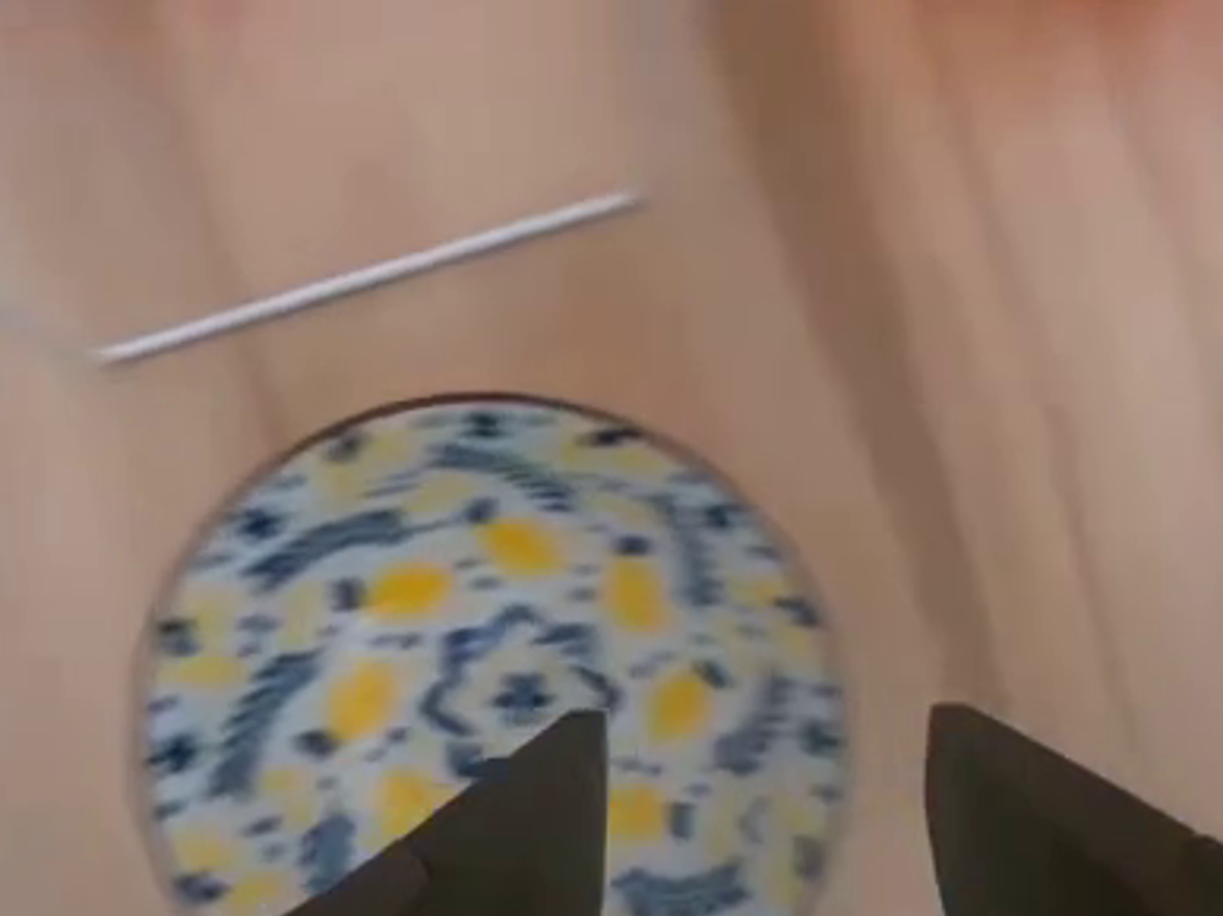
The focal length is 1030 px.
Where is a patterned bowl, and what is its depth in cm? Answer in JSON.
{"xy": [485, 570], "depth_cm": 21.4}
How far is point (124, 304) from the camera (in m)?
0.219
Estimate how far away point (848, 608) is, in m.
0.232
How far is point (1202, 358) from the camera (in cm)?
23.3
